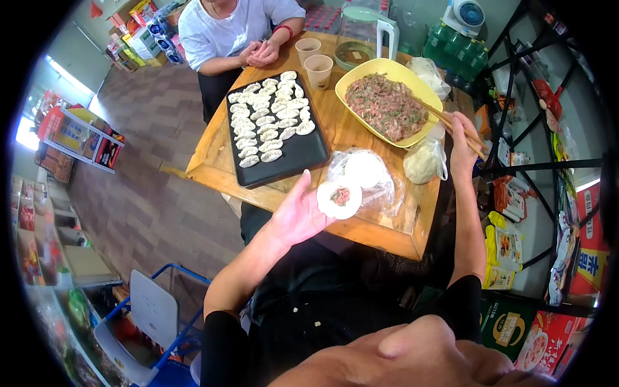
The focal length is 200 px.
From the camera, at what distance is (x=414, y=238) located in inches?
16.75

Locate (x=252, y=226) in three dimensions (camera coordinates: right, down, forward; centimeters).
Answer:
(-14.7, 7.0, 45.2)

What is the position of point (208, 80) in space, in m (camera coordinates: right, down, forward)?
(-0.408, -0.452, 0.586)

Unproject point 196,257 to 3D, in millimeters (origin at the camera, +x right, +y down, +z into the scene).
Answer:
(-725, 370, 1031)

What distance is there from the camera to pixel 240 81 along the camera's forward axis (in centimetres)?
53.0

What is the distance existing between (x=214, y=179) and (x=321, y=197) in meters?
0.305

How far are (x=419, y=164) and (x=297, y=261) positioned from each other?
0.359m

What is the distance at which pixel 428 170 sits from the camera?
0.395m

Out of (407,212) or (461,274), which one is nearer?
(461,274)

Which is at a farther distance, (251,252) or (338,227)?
(338,227)

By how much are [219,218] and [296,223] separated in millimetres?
967

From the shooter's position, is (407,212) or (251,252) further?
(407,212)

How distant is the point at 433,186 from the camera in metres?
0.443

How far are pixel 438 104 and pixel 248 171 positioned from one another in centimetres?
50.5

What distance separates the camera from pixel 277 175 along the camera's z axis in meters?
0.457

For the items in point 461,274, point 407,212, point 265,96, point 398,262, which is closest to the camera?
point 461,274

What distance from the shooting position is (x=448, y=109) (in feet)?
2.733

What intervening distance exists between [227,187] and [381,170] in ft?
1.217

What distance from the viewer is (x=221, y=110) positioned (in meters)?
0.503

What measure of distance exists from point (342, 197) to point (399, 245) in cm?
21.1

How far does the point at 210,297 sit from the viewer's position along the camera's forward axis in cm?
31.9

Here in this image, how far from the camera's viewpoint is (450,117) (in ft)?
0.942

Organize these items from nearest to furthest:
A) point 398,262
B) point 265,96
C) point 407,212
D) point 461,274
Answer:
point 461,274 < point 407,212 < point 265,96 < point 398,262
